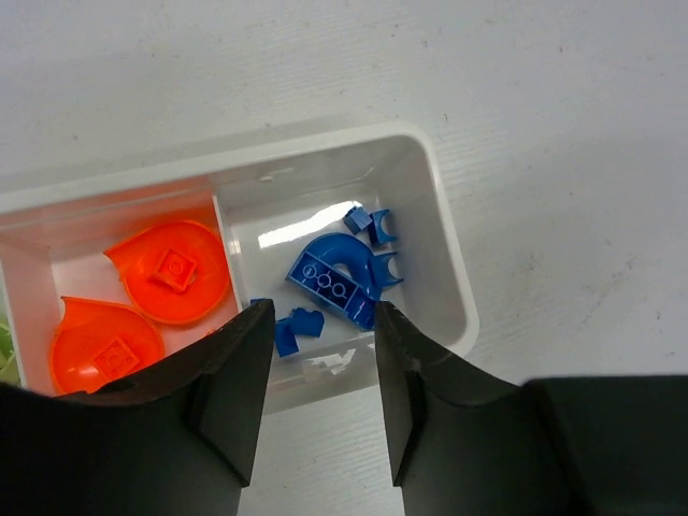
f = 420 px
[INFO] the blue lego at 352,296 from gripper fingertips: 4.9 centimeters
